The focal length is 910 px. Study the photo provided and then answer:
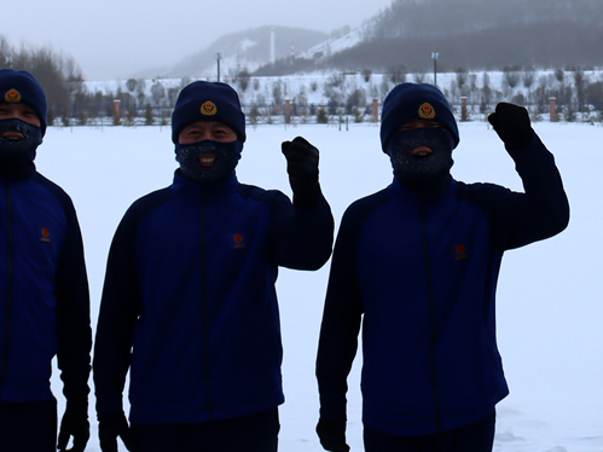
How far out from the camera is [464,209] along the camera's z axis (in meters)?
2.61

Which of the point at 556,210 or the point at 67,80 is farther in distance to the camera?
the point at 67,80

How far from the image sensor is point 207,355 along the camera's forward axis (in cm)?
252

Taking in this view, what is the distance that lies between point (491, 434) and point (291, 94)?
7757 cm

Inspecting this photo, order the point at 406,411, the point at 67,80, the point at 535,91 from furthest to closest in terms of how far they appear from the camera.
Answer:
1. the point at 535,91
2. the point at 67,80
3. the point at 406,411

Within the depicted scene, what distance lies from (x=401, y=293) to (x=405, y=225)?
0.19m

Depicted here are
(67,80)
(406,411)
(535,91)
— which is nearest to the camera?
(406,411)

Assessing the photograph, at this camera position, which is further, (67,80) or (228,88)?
(67,80)

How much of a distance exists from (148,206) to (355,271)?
2.05 ft

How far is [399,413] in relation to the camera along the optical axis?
8.14ft

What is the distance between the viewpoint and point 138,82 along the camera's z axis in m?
74.6

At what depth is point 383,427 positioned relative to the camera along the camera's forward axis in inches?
98.2

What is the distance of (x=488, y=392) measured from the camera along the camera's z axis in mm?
2531

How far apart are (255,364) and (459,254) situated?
65cm

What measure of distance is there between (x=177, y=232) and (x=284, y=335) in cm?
352

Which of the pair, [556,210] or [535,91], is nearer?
[556,210]

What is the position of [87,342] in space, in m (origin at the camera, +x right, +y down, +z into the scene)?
(-0.65, 0.35, 2.71)

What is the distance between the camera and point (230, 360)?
8.32 ft

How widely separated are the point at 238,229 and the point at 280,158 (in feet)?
51.7

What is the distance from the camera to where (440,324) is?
8.31 ft

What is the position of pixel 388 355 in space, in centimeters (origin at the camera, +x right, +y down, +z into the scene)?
(23, 35, 252)

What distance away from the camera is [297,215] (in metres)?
2.44

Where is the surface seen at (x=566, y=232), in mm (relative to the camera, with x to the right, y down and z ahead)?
(2708, 61, 9637)
